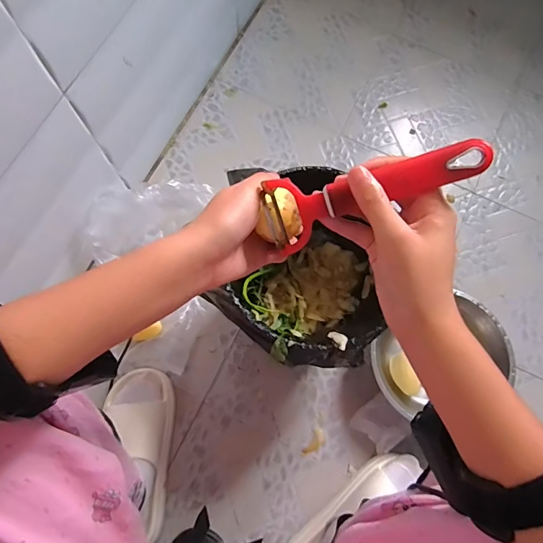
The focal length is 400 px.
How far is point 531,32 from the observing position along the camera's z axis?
963mm

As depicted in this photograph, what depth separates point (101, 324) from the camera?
26.2 cm

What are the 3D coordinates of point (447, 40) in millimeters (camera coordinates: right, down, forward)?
(403, -528, 919)

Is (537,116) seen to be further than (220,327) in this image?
Yes

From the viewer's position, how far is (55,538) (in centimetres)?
32.1

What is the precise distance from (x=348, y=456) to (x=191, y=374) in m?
0.30

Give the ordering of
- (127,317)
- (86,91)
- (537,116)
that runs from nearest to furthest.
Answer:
1. (127,317)
2. (86,91)
3. (537,116)

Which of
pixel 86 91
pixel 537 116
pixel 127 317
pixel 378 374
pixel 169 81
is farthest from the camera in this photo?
pixel 537 116

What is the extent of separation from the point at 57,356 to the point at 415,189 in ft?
0.85

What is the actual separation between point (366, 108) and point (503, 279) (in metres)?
0.45

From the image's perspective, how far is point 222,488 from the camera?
0.65 m

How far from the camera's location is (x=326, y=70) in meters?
0.90

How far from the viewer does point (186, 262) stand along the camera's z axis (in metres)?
0.29

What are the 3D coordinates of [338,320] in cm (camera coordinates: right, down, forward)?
(10.3, 7.6, 61.9)

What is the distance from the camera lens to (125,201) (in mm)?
710

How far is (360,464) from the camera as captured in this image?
666 mm

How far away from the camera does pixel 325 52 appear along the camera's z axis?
2.983 ft

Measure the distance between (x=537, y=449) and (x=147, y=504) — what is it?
57.0 centimetres

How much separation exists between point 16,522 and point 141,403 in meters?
0.34

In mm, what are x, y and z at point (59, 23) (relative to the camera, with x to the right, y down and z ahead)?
(-245, -287, 465)

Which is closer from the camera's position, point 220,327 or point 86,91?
point 86,91

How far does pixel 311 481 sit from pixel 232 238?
527mm

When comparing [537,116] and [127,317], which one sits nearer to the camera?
[127,317]
